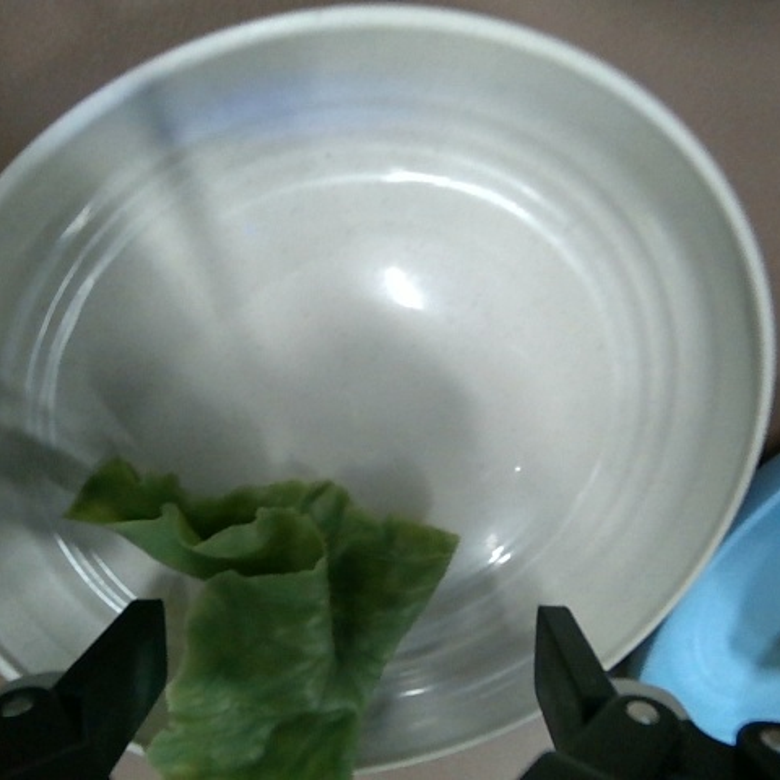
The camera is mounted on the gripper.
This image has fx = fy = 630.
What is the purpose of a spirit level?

A spirit level is used to check whether a surface is perfectly horizontal or vertical.

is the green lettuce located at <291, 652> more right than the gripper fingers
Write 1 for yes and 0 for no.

0

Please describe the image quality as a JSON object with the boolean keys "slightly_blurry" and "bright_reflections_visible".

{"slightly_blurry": true, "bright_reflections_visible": true}

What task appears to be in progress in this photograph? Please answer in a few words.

Moving a leafy item at a dish

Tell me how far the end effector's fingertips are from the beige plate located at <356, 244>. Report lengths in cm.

9.9 centimetres

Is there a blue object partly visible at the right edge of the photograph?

Yes, a light blue object is partly visible at the right edge.

